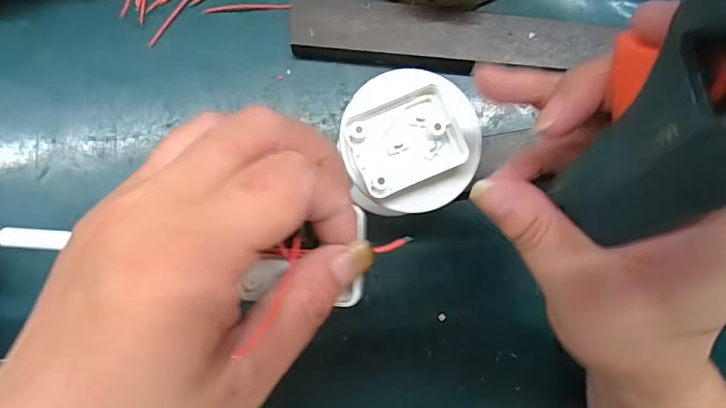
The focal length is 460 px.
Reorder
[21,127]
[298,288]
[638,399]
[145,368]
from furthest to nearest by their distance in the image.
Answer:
1. [21,127]
2. [638,399]
3. [298,288]
4. [145,368]

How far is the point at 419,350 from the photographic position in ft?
0.910

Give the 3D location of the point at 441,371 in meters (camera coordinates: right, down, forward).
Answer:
(0.048, 0.102, 0.278)

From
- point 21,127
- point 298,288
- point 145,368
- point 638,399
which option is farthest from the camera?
point 21,127

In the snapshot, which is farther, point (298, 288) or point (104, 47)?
point (104, 47)

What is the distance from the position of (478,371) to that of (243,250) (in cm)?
20.3

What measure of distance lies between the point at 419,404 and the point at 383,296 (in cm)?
7.0

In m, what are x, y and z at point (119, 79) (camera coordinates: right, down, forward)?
(-0.140, -0.071, 0.273)

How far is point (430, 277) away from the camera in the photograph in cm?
27.9

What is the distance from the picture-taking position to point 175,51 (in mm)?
277

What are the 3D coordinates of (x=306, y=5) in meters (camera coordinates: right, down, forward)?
(-0.031, -0.111, 0.264)

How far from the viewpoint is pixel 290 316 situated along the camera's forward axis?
143 millimetres

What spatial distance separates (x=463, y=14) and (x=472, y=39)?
1.6 cm

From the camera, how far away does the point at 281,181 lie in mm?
134

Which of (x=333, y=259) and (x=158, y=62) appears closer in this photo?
(x=333, y=259)

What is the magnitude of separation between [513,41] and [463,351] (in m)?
0.188

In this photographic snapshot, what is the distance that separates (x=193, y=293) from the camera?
11.8 cm

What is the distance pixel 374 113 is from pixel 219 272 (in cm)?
11.0

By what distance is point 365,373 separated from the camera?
27.4cm

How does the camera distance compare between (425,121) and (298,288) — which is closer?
(298,288)

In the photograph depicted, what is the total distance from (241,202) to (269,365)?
0.049 metres

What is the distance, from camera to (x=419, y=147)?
21.1 cm

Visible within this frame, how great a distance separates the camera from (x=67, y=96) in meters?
0.270
